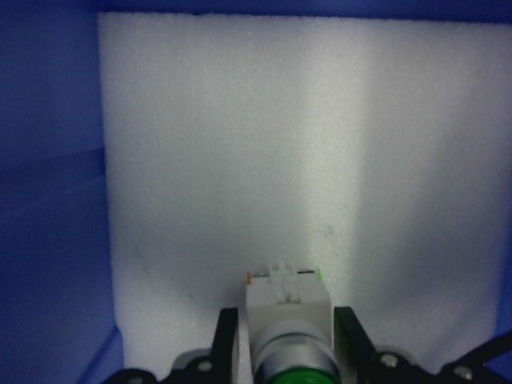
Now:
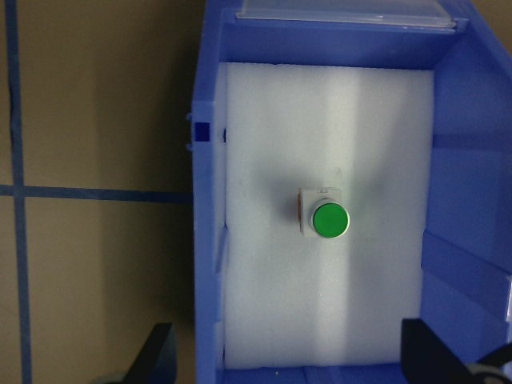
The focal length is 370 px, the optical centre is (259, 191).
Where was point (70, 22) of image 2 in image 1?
out of view
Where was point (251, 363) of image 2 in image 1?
out of view
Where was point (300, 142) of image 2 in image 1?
[252, 175]
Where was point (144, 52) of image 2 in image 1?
out of view
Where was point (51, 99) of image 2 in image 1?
out of view
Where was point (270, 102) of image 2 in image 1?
[189, 93]
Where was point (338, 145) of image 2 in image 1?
[328, 180]
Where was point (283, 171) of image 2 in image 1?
[220, 230]
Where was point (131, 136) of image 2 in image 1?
out of view
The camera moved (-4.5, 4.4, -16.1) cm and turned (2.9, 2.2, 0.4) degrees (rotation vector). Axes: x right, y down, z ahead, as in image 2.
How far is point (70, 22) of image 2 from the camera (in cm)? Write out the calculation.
Same point in image 1: out of view, so can't triangulate
Depth by eye: about 31.5 cm
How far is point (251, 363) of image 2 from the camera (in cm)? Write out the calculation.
Same point in image 1: out of view, so can't triangulate
Depth by eye: about 34.6 cm
